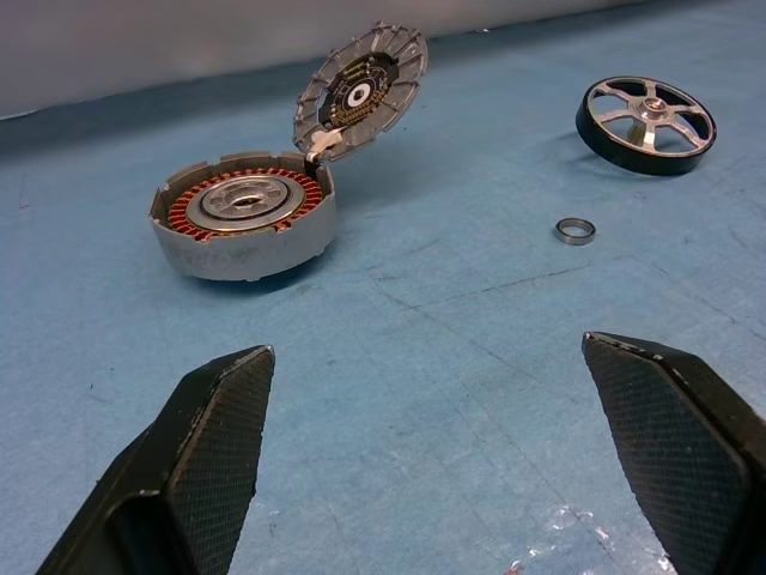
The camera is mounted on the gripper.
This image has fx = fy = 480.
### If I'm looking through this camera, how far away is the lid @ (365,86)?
11.2 inches.

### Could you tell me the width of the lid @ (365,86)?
3.8 inches.

